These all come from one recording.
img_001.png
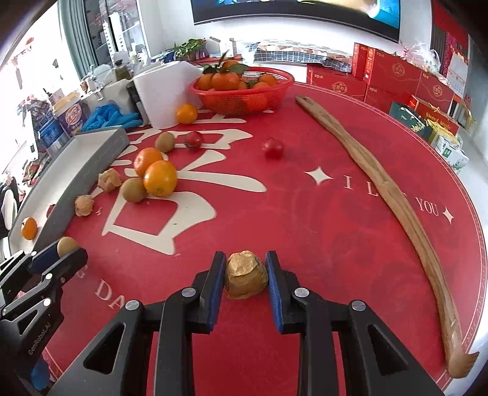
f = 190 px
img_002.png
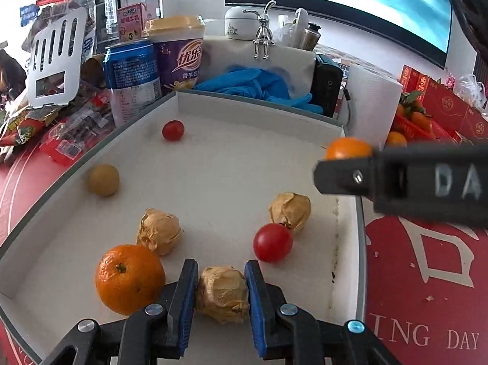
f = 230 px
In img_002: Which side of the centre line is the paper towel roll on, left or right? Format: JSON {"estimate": "right"}
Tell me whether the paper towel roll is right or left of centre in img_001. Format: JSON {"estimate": "left"}
